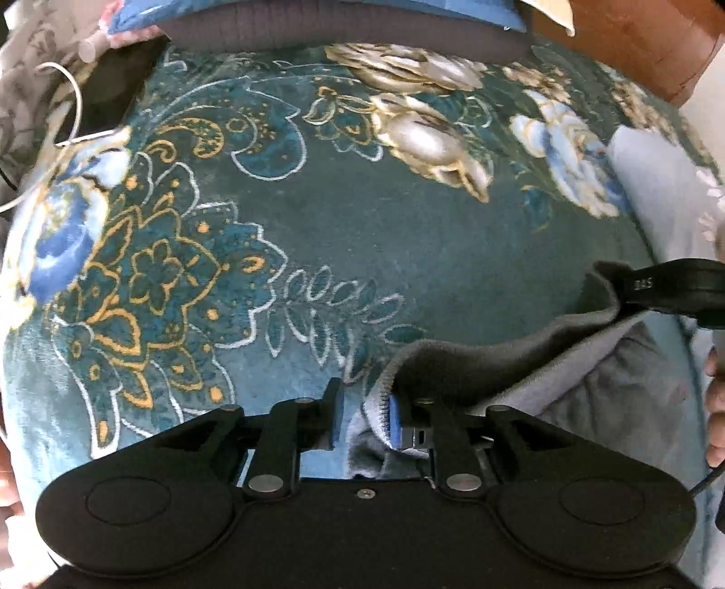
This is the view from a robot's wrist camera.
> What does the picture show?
Two black grippers are at a piece of grey fabric lying on a teal bedspread with floral patterns.
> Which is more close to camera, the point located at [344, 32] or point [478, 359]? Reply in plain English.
Point [478, 359] is closest.
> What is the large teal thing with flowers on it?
It is a bedspread or blanket.
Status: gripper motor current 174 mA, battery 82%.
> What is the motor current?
174 mA
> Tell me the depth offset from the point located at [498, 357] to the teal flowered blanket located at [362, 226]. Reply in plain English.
It's 4.9 centimeters farther away.
